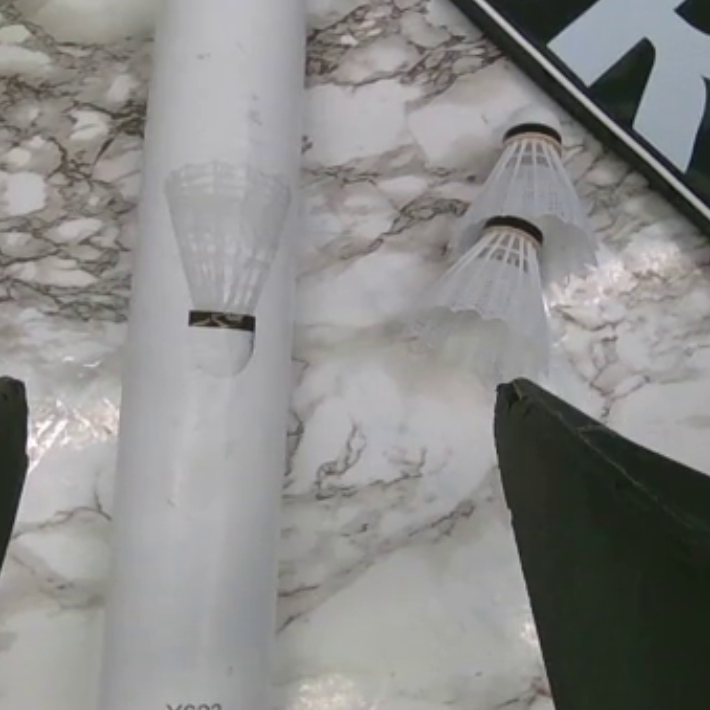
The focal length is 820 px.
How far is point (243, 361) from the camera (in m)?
0.310
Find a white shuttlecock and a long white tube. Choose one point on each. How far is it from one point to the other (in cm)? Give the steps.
White shuttlecock: at (229, 210), depth ~ 31.7 cm
Long white tube: at (191, 612), depth ~ 29.0 cm
Gap across the image ~ 14.5 cm
Depth gap = 31.7 - 29.0 = 2.7 cm
Distance = sqrt(gap across the image**2 + depth gap**2) = sqrt(14.5**2 + 2.7**2) = 14.7 cm
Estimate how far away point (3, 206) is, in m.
0.382
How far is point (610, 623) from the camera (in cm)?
9.5
